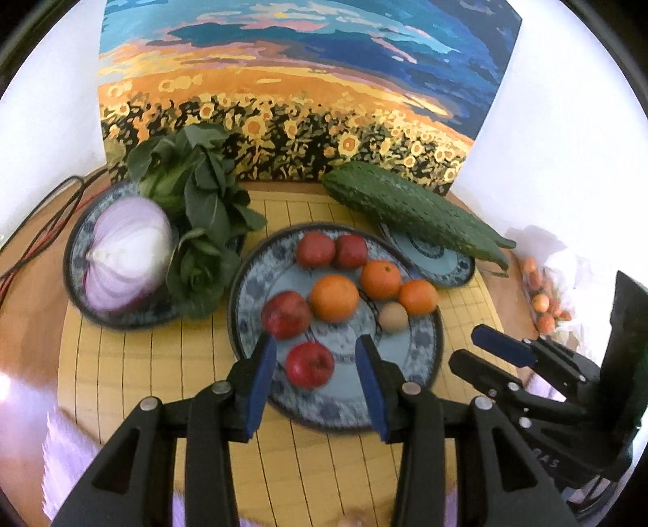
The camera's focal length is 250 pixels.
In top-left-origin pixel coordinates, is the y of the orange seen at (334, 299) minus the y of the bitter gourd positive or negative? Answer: positive
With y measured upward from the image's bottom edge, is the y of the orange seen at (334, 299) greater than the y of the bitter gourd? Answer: no
